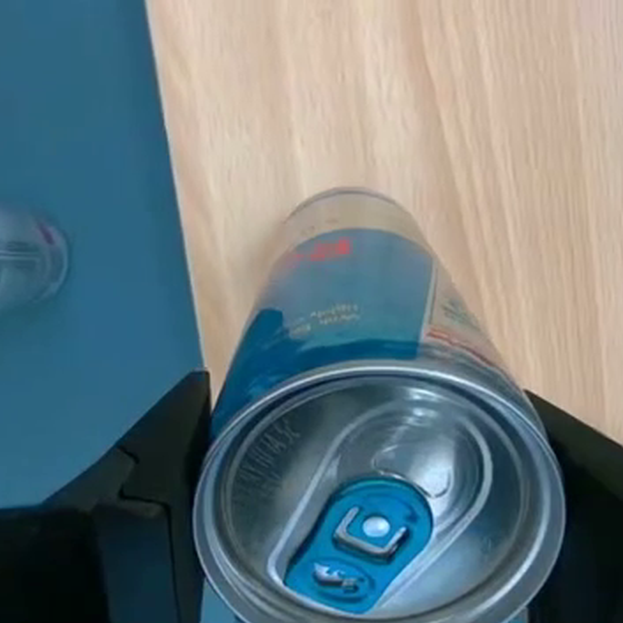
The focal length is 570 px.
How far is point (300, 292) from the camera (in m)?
0.109
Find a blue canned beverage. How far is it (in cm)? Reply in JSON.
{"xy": [378, 510], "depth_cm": 7.7}
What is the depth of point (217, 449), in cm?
7.7
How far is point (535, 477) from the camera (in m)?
0.079
